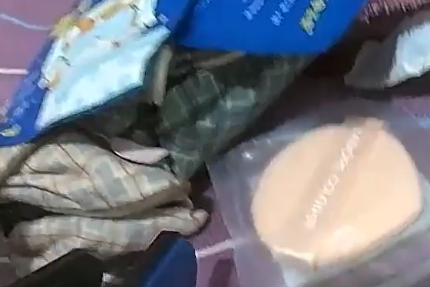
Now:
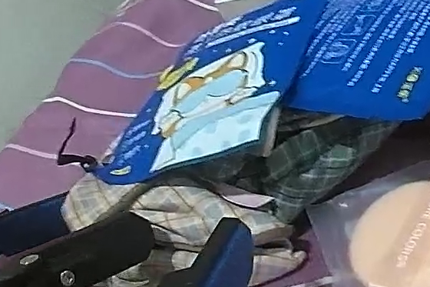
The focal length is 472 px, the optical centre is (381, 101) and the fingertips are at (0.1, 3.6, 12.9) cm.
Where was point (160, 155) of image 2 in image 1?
[45, 109]
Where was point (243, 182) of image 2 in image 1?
[138, 135]
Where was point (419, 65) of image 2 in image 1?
out of view
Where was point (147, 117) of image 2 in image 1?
[36, 68]
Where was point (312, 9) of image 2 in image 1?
out of view
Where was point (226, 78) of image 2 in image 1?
[116, 17]
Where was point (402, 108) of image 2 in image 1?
[306, 40]
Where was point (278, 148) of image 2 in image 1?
[170, 94]
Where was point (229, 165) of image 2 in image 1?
[120, 116]
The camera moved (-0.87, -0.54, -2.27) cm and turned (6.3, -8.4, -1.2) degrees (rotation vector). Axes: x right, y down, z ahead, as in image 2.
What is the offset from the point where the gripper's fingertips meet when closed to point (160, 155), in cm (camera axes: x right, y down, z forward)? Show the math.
Same point in image 1: (45, 109)
Lens distortion: too large to triangulate
Depth ≈ 16.4 cm
Right of the camera ≈ -8.4 cm
Down from the camera ≈ 2.0 cm
Offset = (right, down, depth) - fingertips = (-8.4, 2.0, 16.4) - (0.1, 3.6, 12.9) = (-8.5, -1.6, 3.5) cm
Between the fingers? no
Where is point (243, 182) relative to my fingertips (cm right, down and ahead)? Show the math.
Same point in image 1: (138, 135)
Lens distortion: too large to triangulate
Depth ≈ 17.5 cm
Right of the camera ≈ -5.3 cm
Down from the camera ≈ 3.2 cm
Offset = (right, down, depth) - fingertips = (-5.3, 3.2, 17.5) - (0.1, 3.6, 12.9) = (-5.4, -0.4, 4.6) cm
Between the fingers? no
